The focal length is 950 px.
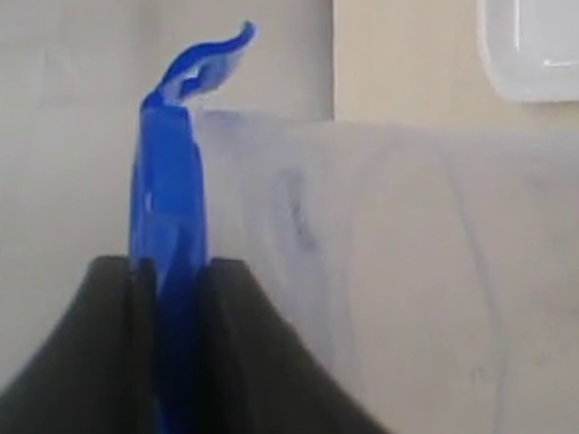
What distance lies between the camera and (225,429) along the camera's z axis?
0.262 feet

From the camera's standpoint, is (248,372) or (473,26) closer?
(248,372)

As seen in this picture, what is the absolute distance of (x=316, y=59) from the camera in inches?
24.18

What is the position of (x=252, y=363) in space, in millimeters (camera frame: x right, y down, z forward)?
(-4, 13, 91)

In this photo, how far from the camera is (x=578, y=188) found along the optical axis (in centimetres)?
17.7

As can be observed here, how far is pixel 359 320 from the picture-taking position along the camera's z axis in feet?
0.50

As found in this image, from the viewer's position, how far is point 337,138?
169 millimetres

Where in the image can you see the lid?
[171, 175]

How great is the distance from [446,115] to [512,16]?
0.253 feet

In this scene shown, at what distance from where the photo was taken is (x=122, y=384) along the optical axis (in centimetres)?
8.5

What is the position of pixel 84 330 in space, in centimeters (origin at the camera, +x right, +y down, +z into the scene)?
(-2.0, 1.1, 9.5)

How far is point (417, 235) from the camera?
162 millimetres

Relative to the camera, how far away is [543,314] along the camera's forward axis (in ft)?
0.54

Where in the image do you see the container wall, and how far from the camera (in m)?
[498, 299], 0.163 m

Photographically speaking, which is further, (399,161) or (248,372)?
(399,161)

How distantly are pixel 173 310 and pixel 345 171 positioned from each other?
67mm

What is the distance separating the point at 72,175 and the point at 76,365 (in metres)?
0.50

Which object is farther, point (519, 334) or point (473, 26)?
point (473, 26)
